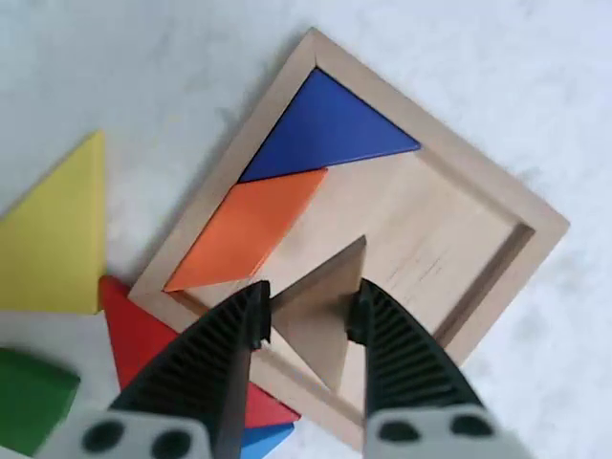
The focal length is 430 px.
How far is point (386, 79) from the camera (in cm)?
16.0
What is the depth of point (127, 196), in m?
0.162
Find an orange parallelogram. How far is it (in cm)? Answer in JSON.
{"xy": [249, 230], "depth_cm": 16.3}
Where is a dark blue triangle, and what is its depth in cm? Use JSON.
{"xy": [326, 128], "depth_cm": 15.9}
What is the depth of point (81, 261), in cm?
16.1
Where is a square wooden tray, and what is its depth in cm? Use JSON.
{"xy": [496, 249], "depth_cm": 17.2}
